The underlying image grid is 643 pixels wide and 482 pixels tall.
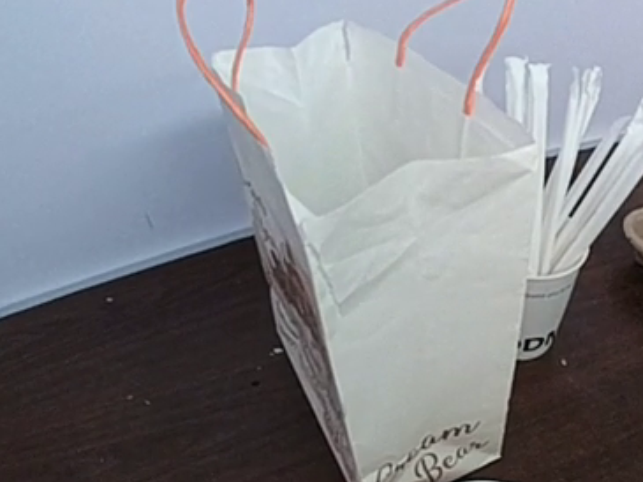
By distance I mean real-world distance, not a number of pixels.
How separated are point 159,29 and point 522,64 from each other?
33.6 cm

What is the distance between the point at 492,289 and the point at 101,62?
0.44 m

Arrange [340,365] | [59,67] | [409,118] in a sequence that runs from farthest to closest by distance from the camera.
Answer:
[59,67], [409,118], [340,365]

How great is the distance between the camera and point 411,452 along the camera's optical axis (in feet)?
1.20

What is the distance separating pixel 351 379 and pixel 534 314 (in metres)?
0.21

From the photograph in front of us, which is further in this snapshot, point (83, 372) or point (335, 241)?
point (83, 372)

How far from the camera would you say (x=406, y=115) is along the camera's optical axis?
35.3 cm

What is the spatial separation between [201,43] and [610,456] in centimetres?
51.9

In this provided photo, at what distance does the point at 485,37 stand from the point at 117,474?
0.58 meters

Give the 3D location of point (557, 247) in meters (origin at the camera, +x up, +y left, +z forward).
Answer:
(-0.003, -0.183, 0.436)

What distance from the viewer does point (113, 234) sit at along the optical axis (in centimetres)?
65.3

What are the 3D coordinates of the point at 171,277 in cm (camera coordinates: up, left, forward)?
(-3.7, 16.2, 62.8)

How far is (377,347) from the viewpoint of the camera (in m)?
0.28

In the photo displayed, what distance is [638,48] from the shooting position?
0.68 m

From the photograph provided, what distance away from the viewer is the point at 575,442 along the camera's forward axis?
1.335 ft

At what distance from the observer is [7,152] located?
22.05 inches

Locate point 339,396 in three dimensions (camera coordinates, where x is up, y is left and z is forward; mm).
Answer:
(-79, -8, 294)

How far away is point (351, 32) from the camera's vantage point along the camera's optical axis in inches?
15.06

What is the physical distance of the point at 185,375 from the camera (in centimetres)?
52.0

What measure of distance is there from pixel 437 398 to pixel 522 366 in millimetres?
171

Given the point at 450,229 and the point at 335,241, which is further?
the point at 450,229

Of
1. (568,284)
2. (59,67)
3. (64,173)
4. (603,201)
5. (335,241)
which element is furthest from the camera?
(64,173)

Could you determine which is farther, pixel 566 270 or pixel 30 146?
pixel 30 146
